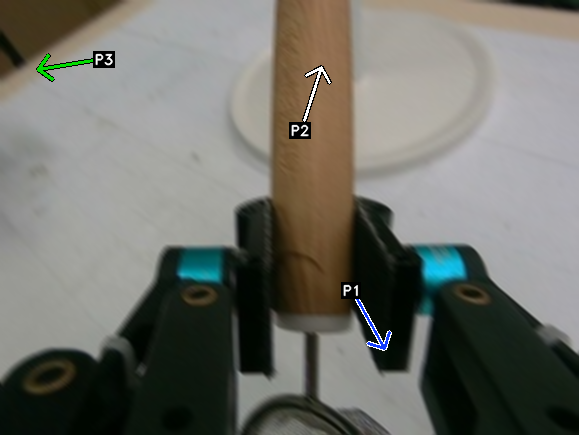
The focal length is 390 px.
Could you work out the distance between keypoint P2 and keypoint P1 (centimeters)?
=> roughly 7.0 cm
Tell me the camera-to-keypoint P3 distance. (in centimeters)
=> roughly 48.0 cm
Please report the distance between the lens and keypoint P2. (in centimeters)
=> roughly 10.3 cm
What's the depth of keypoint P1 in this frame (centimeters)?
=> roughly 8.0 cm
